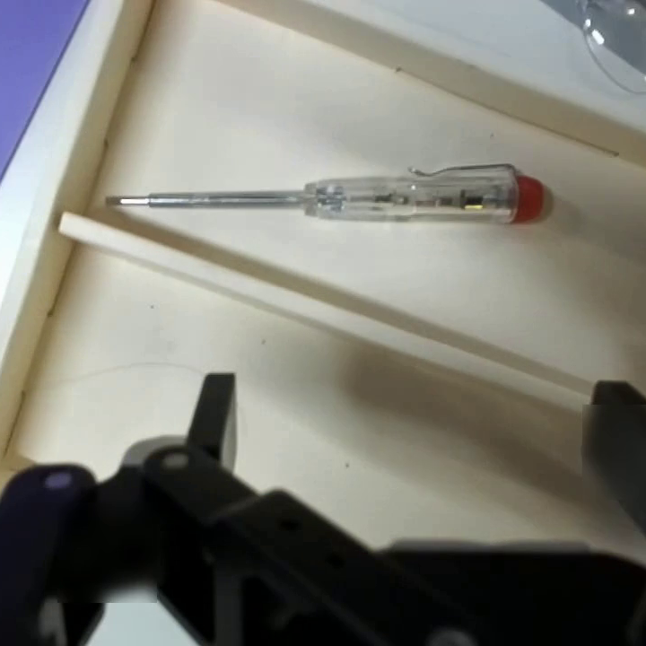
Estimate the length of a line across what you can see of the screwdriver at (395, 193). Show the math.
Actual size ~ 13.0 cm
Edges: (149, 193), (545, 193)
Size in the image = 545 - 149 = 396 px
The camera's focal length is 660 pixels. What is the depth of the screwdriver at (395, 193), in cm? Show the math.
Distance = focal length * actual size / size in the image = 660 * 13.0 / 396 = 21.7 cm
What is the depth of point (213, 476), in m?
0.111
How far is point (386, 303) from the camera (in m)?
0.226
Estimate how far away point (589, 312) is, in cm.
22.9
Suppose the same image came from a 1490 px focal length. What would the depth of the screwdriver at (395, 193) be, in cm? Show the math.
Distance = focal length * actual size / size in the image = 1490 * 13.0 / 396 = 48.9 cm
